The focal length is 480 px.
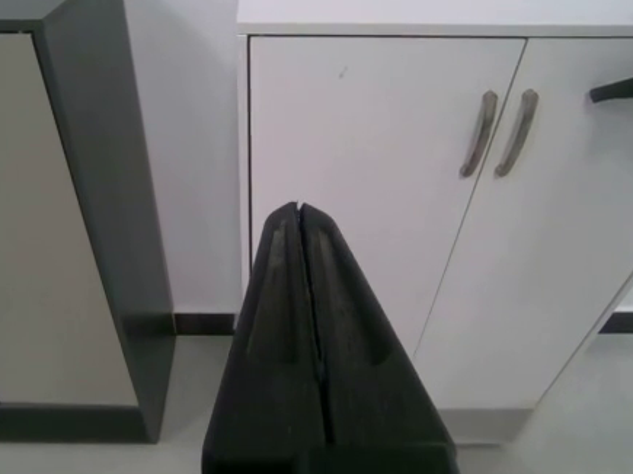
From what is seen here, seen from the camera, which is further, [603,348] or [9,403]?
[603,348]

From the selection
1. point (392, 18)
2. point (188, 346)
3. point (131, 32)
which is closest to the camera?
point (392, 18)

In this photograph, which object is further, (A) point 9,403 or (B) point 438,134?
(A) point 9,403

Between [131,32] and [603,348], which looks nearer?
[131,32]

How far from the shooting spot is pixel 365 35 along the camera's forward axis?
379 millimetres

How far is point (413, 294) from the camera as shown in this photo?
577 millimetres

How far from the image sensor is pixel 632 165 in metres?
0.491

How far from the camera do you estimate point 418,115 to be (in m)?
0.422

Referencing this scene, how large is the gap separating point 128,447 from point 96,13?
665mm

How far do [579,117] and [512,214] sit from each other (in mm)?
110

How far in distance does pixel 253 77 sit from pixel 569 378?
89.4 centimetres

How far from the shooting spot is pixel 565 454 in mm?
870

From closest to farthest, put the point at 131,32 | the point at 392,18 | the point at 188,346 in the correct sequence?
the point at 392,18, the point at 131,32, the point at 188,346

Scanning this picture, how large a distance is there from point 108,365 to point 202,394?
0.271 metres

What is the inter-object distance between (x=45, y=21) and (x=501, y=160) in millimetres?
411

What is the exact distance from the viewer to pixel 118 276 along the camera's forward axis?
552mm

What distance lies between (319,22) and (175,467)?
0.708 m

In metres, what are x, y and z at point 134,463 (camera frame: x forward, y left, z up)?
(0.753, 0.300, -0.375)

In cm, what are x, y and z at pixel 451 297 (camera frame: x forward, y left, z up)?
(59.5, -16.0, -7.3)

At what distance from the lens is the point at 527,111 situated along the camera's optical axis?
432 mm

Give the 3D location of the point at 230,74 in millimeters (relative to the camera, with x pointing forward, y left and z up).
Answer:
(630, 116, 217)

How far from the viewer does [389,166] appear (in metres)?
0.453

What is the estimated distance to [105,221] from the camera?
49.7 cm
